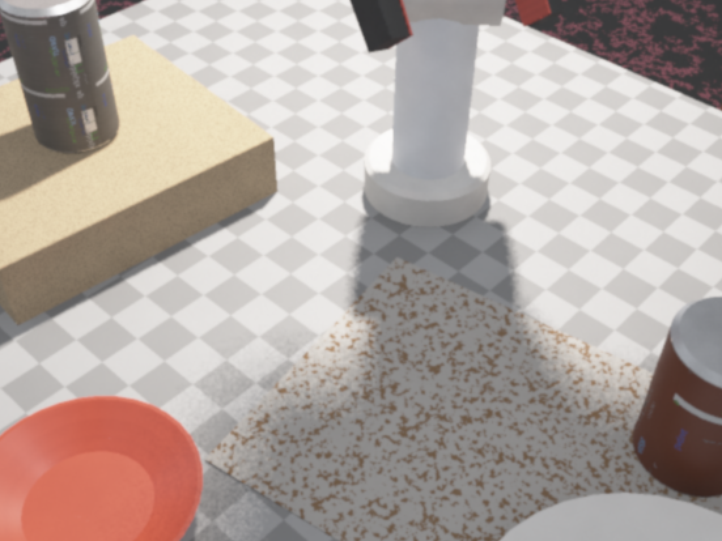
1. What's nearer the camera in this picture, the point at (508, 188) or the box @ (79, 201)?
box @ (79, 201)
2. What's the depth to the point at (351, 529) (centimetres)? Digits only.
56
3. Distance from the point at (77, 520) to the can @ (716, 395) (centimetres)? Digits only.
38
4. Need the closer of the point at (46, 427) and the can @ (716, 395) to the camera.
can @ (716, 395)
5. Say the depth of the point at (77, 520). (in centimetres) Digits only.
56
6. What's farther from the viewpoint: the point at (147, 183) or the point at (704, 421)?
point at (147, 183)
7. Depth estimate for the plate @ (80, 498), please. (in centimetres) Digits only.
57
8. is the point at (141, 465) closer than 30 centimetres to the camera
Answer yes or no.
no
